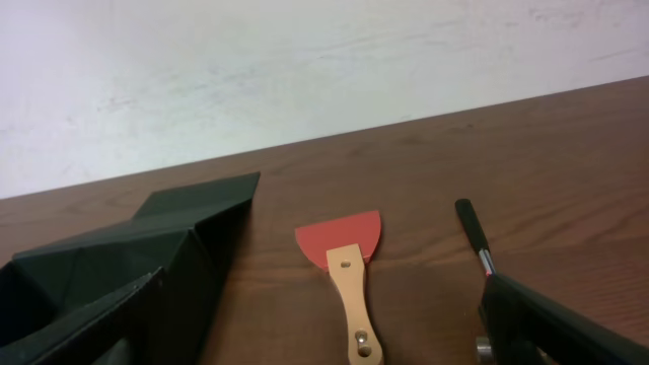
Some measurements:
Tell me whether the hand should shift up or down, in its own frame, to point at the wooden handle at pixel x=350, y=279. down
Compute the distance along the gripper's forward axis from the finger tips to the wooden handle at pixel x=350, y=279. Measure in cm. roughly 16.4 cm
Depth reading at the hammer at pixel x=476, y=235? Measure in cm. roughly 31.9 cm
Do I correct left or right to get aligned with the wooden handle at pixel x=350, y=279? right
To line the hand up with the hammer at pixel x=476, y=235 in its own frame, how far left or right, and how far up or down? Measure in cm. right 14.9 cm, down 11.0 cm
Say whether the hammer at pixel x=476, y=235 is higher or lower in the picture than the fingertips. higher
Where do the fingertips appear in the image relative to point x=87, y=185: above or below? below
